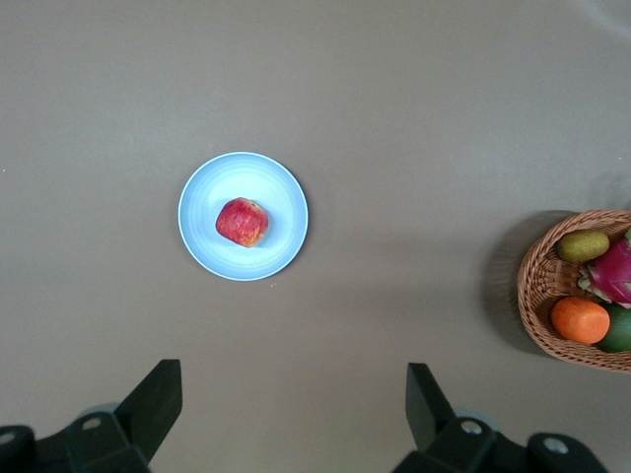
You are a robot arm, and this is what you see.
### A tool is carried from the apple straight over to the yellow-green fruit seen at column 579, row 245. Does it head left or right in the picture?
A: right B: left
A

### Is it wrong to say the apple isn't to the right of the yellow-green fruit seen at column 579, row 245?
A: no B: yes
A

